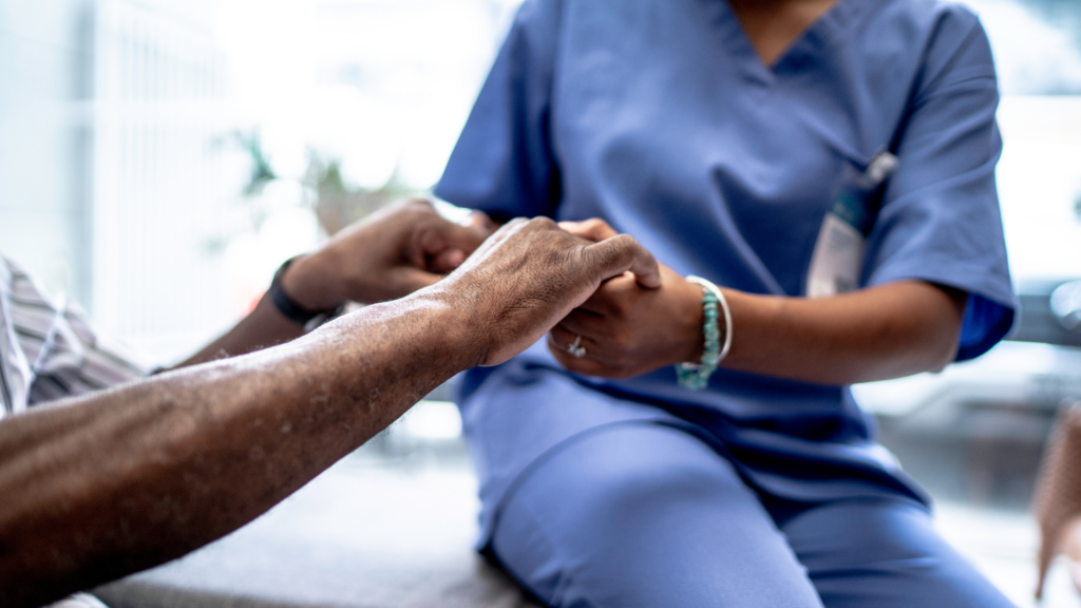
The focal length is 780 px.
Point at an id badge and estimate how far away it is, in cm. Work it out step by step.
Pixel: (848, 228)
Edge pixels: (820, 297), (880, 152)
Size in pixels = sqrt((880 - 820)**2 + (297 - 152)**2) = 157 px
Real size ~ 12.0 cm
Depth = focal length * real size / size in pixels = 780 * 12.0 / 157 = 59.6 cm
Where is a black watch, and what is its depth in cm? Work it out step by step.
Pixel: (290, 303)
Edge pixels: (271, 280), (314, 318)
Size in pixels = sqrt((314 - 271)**2 + (318 - 280)**2) = 57 px
Real size ~ 4.2 cm
Depth = focal length * real size / size in pixels = 780 * 4.2 / 57 = 57.5 cm
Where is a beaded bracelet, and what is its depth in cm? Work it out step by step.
Pixel: (712, 337)
Edge pixels: (697, 390), (716, 286)
Size in pixels = sqrt((716 - 697)**2 + (390 - 286)**2) = 106 px
Real size ~ 6.9 cm
Depth = focal length * real size / size in pixels = 780 * 6.9 / 106 = 50.8 cm
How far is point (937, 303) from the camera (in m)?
0.548
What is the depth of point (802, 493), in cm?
54.6
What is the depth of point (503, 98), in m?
0.637
